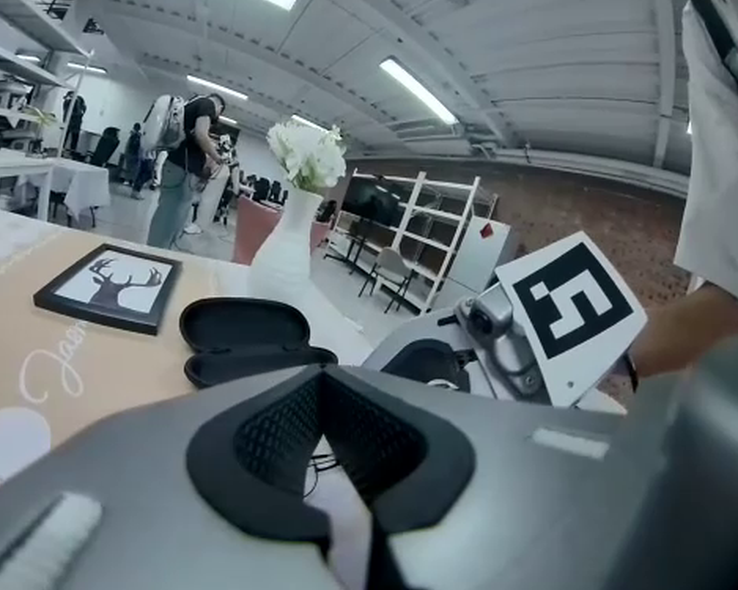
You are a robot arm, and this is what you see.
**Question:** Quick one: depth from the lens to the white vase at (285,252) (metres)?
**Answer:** 0.34 metres

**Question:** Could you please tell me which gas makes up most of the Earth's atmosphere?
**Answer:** Nitrogen

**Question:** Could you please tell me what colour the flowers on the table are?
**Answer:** White

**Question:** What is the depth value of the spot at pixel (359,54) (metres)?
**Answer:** 2.04 metres

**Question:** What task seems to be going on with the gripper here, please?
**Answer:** Handling a pair of glasses

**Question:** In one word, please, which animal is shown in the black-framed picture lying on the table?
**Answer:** Deer

